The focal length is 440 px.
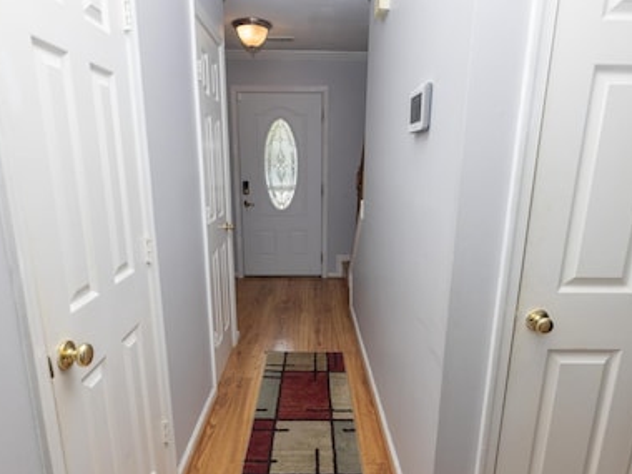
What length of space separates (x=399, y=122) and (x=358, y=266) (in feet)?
5.78

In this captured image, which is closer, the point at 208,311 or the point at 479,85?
the point at 479,85

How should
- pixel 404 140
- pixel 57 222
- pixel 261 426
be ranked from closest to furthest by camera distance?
pixel 57 222 → pixel 404 140 → pixel 261 426

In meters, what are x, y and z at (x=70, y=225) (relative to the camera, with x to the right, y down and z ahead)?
(-0.59, -0.02, 1.09)

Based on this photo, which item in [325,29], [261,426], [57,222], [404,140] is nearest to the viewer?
[57,222]

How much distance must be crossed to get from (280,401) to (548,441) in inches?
61.3

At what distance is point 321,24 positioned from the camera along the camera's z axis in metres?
3.80

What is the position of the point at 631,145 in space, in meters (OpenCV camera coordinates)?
(0.84, -0.24, 1.20)

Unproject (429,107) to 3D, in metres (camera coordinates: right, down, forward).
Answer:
(0.38, -0.42, 1.51)

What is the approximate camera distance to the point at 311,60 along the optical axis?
4796 millimetres

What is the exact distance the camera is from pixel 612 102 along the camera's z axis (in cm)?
119

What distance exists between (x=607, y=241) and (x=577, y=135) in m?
0.32

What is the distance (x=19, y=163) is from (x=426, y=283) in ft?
3.84

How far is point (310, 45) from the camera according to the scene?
454 centimetres

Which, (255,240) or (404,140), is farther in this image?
(255,240)

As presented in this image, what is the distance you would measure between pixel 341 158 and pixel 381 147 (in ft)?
8.10

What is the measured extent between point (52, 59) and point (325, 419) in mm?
2037

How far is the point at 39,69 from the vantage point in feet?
3.25

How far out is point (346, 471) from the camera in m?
1.95

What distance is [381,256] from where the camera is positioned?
2500mm

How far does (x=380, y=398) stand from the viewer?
2.38m

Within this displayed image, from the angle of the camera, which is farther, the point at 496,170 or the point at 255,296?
the point at 255,296

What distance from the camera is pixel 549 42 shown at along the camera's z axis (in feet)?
3.75
